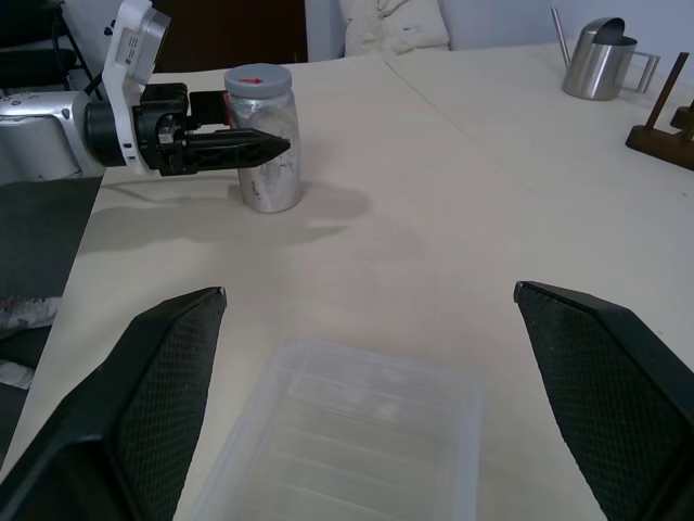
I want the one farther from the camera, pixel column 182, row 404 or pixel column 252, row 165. pixel column 252, row 165
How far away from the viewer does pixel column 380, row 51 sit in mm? 1241
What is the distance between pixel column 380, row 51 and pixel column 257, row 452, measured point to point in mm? 1244
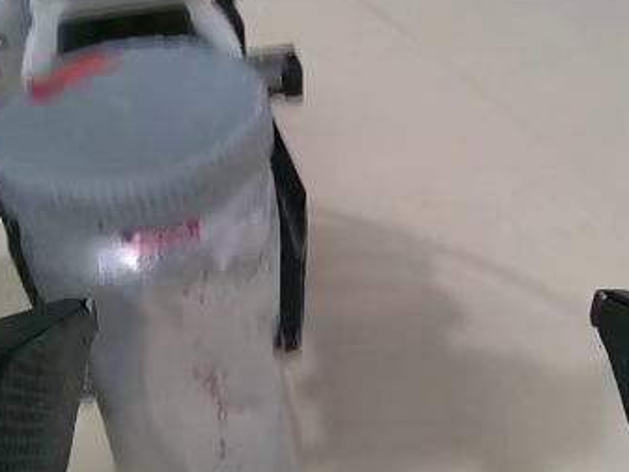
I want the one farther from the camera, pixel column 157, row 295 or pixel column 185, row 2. pixel column 185, row 2
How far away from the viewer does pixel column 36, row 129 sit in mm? 122
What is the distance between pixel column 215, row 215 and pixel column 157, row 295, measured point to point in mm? 16
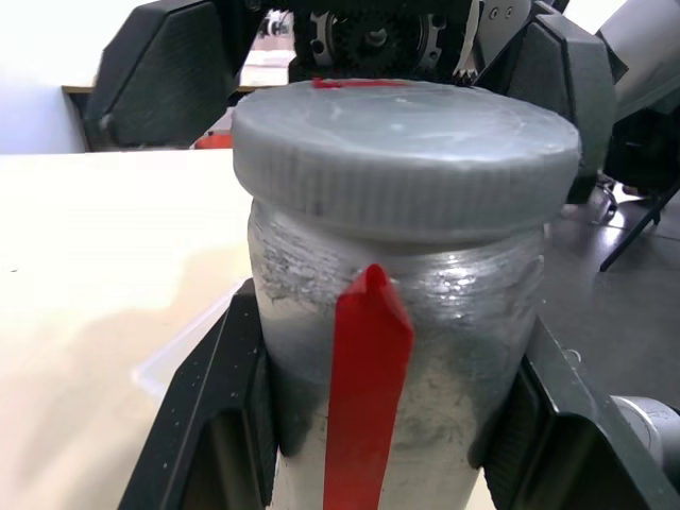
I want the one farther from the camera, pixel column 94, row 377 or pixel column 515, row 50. pixel column 94, row 377
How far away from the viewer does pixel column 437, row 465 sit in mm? 66
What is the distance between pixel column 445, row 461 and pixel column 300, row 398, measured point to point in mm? 26
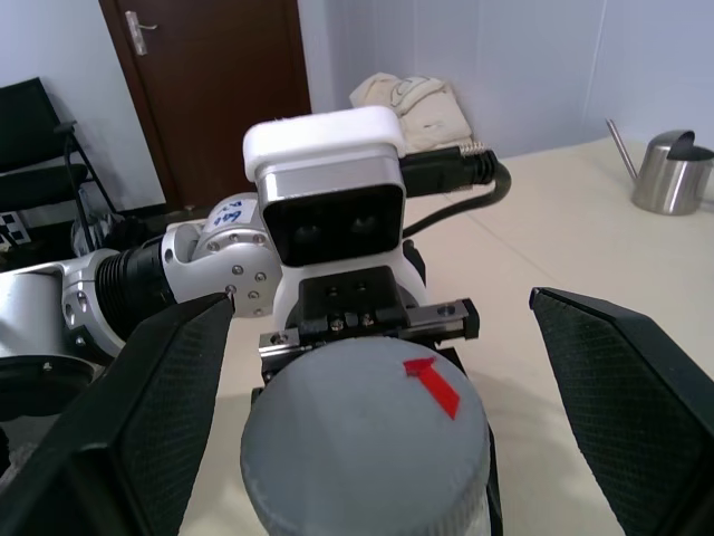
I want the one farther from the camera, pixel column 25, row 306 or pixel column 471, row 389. pixel column 25, row 306
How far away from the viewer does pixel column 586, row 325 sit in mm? 81
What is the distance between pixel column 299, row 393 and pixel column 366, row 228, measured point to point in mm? 73
